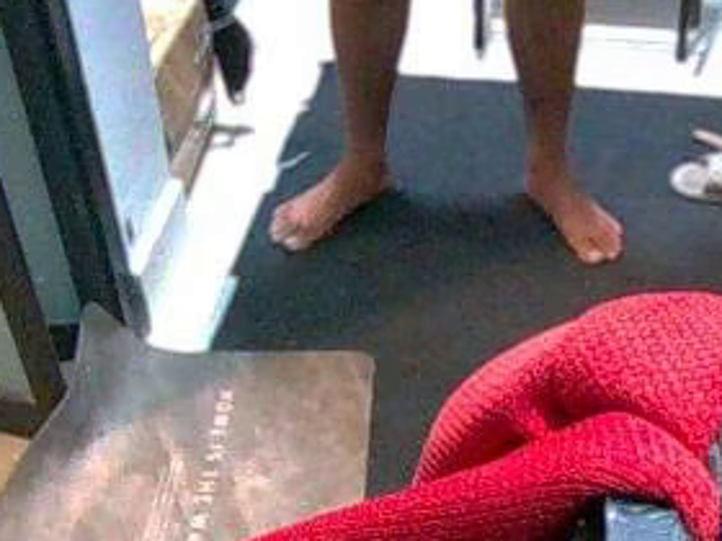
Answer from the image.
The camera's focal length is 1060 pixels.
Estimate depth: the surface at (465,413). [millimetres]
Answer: ~109 mm
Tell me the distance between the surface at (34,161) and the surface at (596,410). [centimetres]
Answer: ~108.3 cm
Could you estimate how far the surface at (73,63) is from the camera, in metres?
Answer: ~1.101 m
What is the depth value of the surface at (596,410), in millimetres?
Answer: ~96 mm
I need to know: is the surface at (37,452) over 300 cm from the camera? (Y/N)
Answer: N
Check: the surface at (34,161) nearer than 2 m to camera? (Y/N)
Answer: Y
